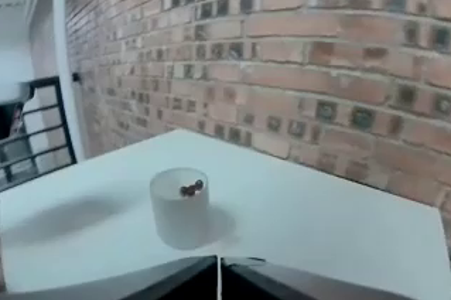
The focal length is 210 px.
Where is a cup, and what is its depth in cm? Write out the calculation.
Position in the image: (178, 207)
Endpoints: (153, 211), (208, 206)
Span in pixels = √((208 - 153)² + (211 - 206)²) = 55 px
Physical span ≈ 7.5 cm
Distance = focal length · physical span / span in pixels = 210 · 7.5 / 55 = 28.6 cm
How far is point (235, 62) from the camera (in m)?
0.573
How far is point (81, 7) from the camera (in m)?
1.244
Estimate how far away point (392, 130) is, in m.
0.372
